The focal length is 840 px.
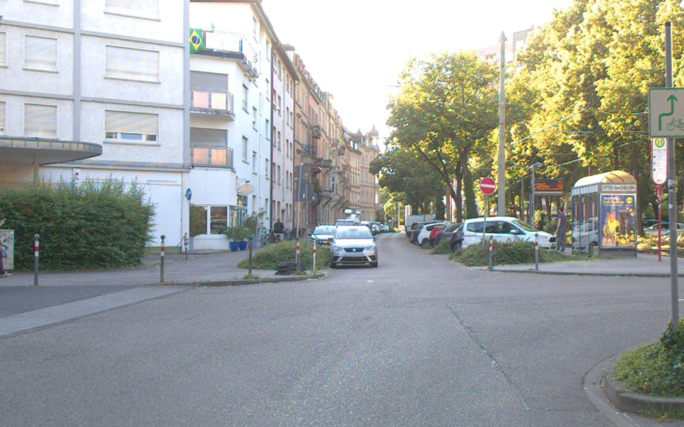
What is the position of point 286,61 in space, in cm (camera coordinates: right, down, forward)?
(-460, -1217, 7155)

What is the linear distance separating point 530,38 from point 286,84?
2306cm

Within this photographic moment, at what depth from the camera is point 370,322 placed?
39.2 feet

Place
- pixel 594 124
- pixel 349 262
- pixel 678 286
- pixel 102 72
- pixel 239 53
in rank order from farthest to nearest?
pixel 594 124
pixel 239 53
pixel 102 72
pixel 349 262
pixel 678 286

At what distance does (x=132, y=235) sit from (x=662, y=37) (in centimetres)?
2626

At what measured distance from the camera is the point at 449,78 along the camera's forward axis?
50.3 meters

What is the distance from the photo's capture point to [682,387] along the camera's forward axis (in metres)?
6.63

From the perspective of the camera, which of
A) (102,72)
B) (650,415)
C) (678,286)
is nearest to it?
(650,415)

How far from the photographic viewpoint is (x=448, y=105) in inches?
1947

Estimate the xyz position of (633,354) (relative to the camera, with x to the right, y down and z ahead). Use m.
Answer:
(2.84, 1.31, 8.05)

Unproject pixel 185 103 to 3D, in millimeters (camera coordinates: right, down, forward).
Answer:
(-7776, -5218, 42512)

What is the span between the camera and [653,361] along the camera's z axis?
24.4 feet

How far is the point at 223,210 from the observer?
47.6 m

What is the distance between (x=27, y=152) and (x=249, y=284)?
14.9 m

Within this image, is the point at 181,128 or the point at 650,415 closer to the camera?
the point at 650,415

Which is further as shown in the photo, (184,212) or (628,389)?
(184,212)

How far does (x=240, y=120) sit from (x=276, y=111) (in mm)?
18182

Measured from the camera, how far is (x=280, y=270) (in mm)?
23484

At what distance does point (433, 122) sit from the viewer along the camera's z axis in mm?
53772

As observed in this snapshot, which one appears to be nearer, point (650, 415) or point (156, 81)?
point (650, 415)

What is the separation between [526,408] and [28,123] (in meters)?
36.0

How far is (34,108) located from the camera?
3899cm

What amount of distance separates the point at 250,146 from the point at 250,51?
5.92m
